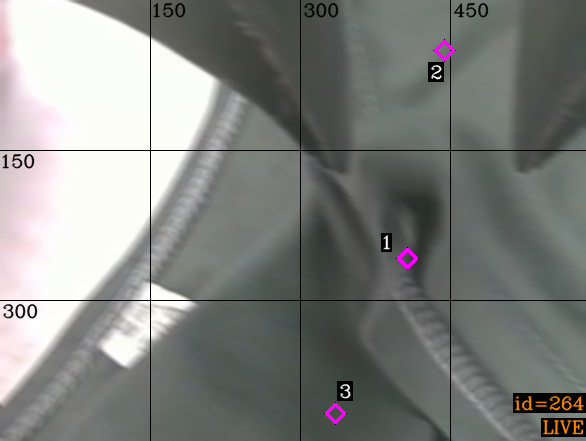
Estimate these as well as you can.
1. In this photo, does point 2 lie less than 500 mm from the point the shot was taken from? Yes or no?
Yes.
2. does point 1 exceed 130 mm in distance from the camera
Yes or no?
Yes.
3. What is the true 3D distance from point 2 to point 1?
Roughly 76 mm.
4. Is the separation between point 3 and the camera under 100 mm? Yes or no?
No.
